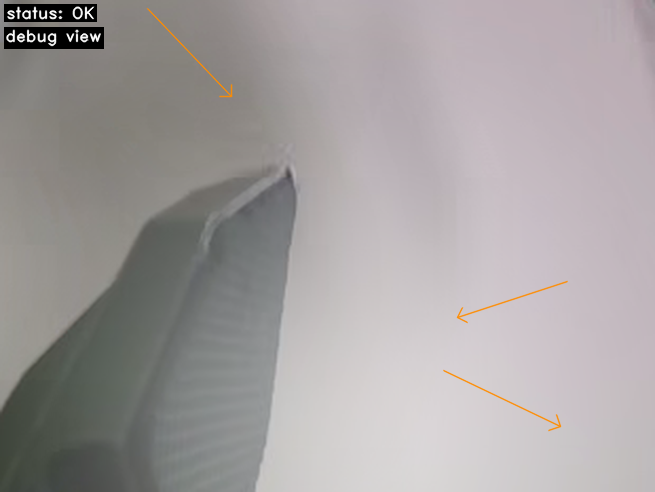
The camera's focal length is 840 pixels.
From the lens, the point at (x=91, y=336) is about 0.069 metres away.
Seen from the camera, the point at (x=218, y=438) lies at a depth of 0.075 metres.
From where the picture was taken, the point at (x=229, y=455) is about 0.077 metres away.
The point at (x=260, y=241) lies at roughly 0.089 metres from the camera.
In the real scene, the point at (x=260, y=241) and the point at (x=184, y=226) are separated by 0.012 metres, point to point.
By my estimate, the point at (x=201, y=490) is 0.072 metres from the camera.
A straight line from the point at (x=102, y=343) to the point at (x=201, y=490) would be 0.015 metres long.
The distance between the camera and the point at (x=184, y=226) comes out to 0.078 metres.
